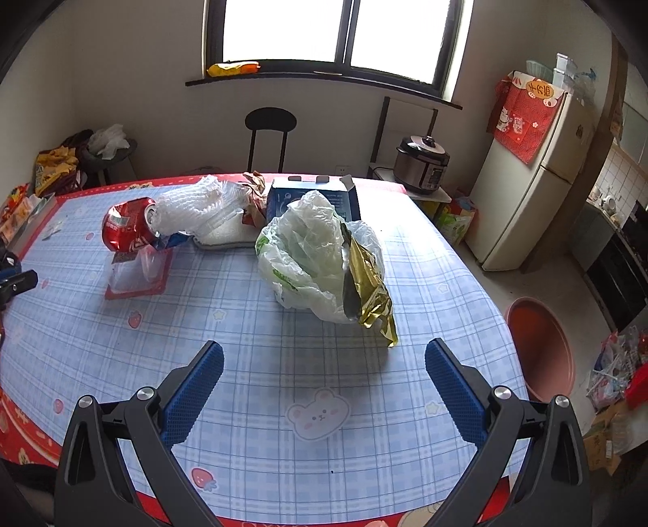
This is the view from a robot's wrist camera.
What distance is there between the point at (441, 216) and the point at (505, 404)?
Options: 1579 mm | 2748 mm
1579 mm
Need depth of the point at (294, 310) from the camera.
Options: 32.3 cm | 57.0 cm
32.3 cm
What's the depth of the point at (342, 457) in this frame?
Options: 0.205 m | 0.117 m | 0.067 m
0.205 m
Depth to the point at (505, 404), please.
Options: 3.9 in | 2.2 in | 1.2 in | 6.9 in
2.2 in
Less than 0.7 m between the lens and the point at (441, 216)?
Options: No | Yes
No
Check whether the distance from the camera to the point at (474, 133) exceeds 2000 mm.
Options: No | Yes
No
